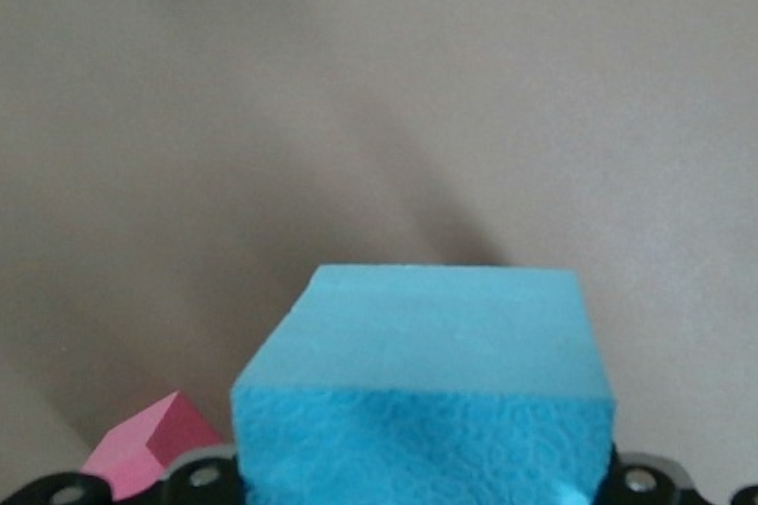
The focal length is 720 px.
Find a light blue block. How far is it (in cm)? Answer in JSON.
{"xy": [425, 411], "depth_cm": 10.4}
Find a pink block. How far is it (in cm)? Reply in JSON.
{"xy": [133, 454], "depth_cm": 41.6}
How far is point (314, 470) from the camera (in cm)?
10.6
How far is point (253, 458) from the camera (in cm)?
10.7
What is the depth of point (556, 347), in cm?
12.0
